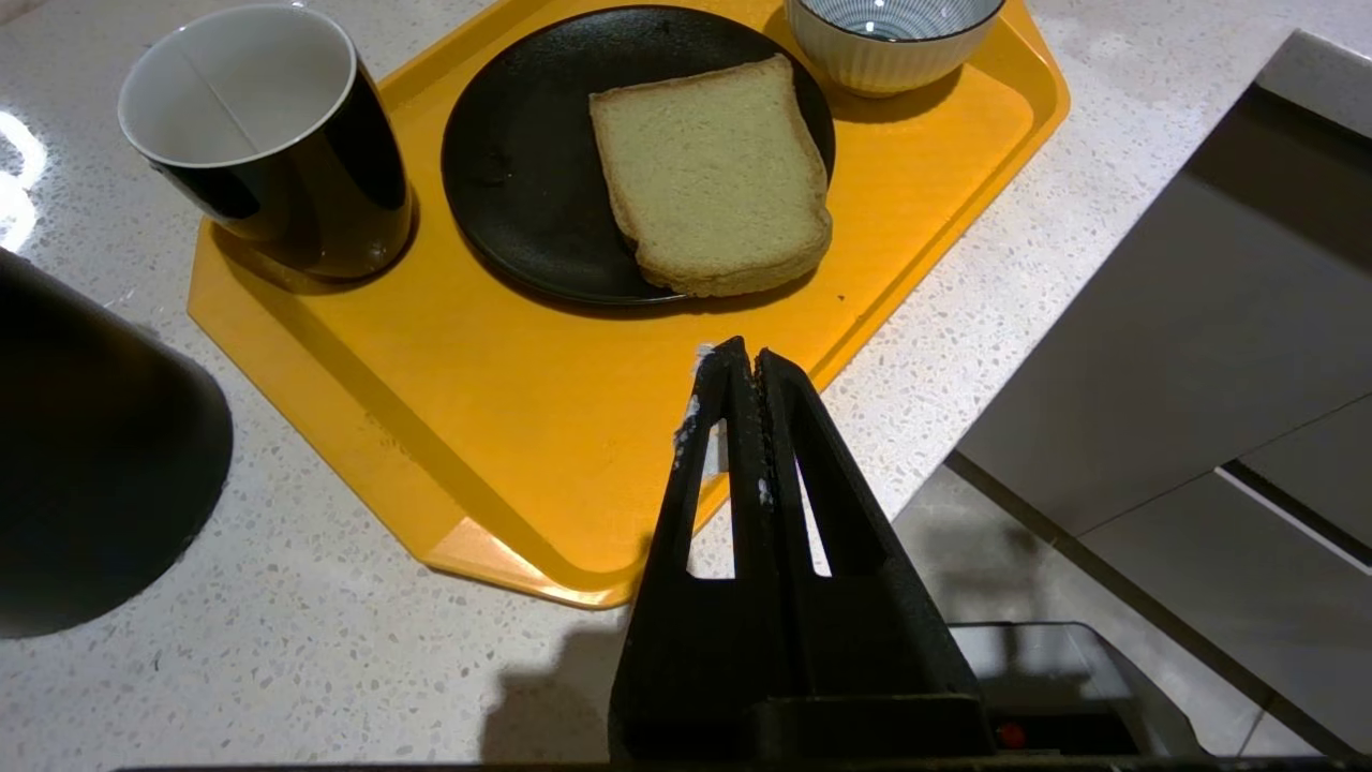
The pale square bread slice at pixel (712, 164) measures 101mm across.
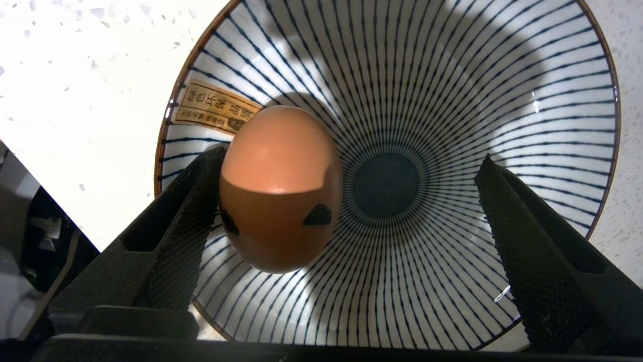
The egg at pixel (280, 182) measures 40mm across.
